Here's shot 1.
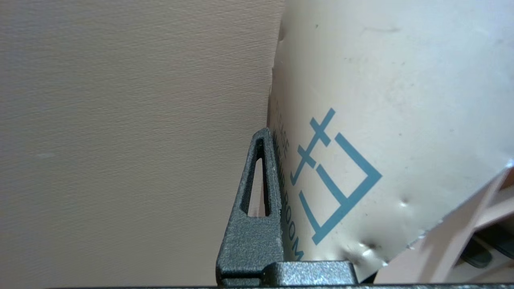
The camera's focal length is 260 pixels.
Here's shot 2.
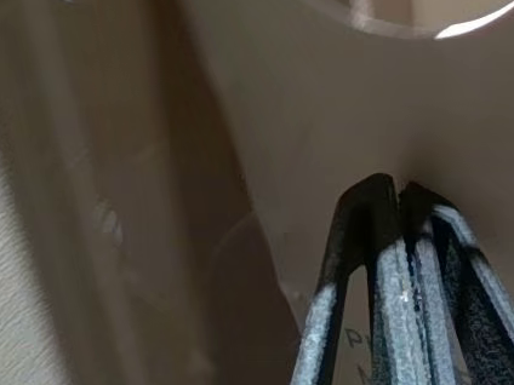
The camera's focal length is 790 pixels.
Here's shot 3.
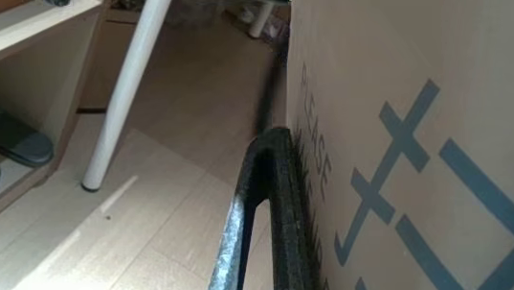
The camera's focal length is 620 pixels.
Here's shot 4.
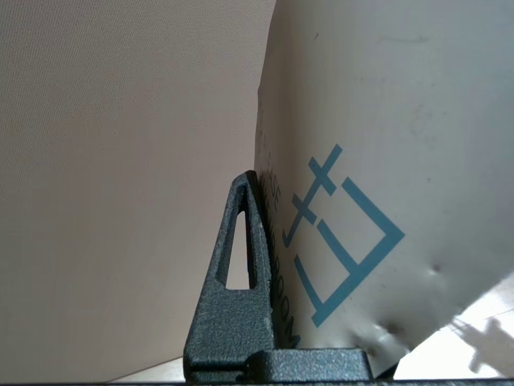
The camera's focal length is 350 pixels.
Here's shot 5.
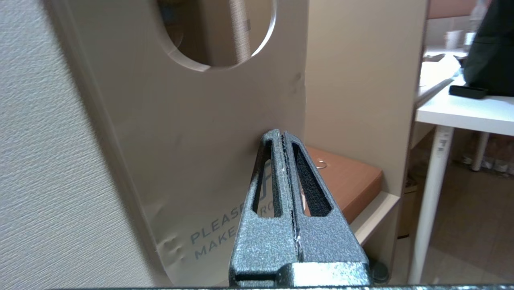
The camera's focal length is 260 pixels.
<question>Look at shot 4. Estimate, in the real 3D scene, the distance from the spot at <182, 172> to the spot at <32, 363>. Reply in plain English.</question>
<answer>A straight line from the spot at <182, 172> to the spot at <32, 363> would be 48.0 cm long.</answer>
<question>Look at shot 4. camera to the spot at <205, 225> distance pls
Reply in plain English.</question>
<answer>The estimated depth of the spot at <205, 225> from the camera is 48.0 cm.</answer>
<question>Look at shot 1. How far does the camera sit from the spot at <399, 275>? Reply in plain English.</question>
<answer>The estimated depth of the spot at <399, 275> from the camera is 34.2 cm.</answer>
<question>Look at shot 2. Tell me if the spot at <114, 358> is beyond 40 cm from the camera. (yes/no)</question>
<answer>No.</answer>
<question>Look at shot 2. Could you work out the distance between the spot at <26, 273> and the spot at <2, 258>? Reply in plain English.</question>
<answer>The 3D distance between the spot at <26, 273> and the spot at <2, 258> comes to 0.6 cm.</answer>
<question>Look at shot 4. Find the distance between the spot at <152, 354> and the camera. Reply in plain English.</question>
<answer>Seen from the camera, the spot at <152, 354> lies at a depth of 73.3 cm.</answer>
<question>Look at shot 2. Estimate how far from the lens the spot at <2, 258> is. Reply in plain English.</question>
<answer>The spot at <2, 258> has a depth from the camera of 14.9 cm.</answer>
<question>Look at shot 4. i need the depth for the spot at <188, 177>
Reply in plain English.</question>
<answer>The z-distance from the camera to the spot at <188, 177> is 40.8 cm.</answer>
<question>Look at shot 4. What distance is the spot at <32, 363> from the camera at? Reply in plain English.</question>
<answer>The depth of the spot at <32, 363> is 58.5 cm.</answer>
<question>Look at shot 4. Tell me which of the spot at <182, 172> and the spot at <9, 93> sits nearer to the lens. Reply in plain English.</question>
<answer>Of the spot at <182, 172> and the spot at <9, 93>, the shallower in depth is the spot at <9, 93>.</answer>
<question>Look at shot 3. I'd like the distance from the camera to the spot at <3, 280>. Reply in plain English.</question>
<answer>The distance between the lens and the spot at <3, 280> is 109.0 cm.</answer>
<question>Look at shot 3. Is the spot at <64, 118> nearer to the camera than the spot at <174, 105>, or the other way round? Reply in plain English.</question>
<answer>Of the spot at <174, 105> and the spot at <64, 118>, the shallower in depth is the spot at <64, 118>.</answer>
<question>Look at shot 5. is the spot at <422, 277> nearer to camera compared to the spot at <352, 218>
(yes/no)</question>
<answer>No.</answer>
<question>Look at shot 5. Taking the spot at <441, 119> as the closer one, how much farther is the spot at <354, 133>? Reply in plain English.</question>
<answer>Subtracting the depth of the spot at <441, 119> from that of the spot at <354, 133> gives 18.4 cm.</answer>
